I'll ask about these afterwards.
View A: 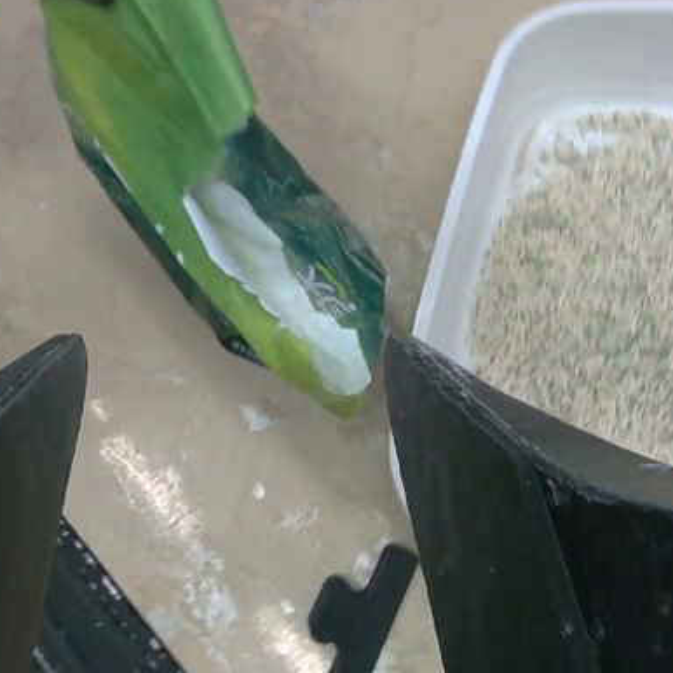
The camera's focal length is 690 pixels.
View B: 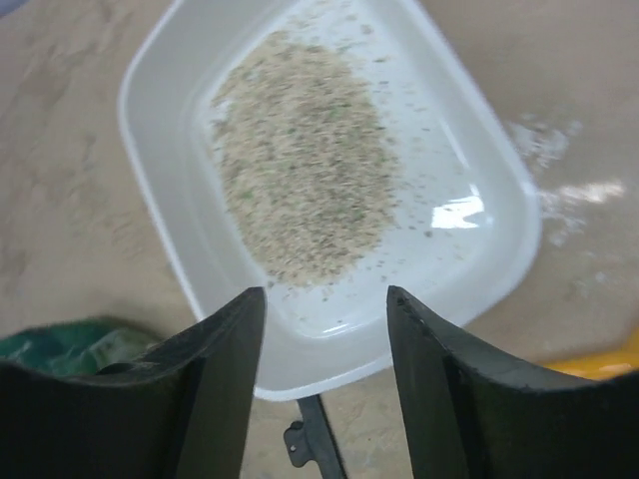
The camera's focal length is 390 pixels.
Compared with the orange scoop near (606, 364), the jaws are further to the left in the image.
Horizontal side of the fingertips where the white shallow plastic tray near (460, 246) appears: right
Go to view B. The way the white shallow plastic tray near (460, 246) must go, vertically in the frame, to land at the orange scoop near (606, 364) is down.
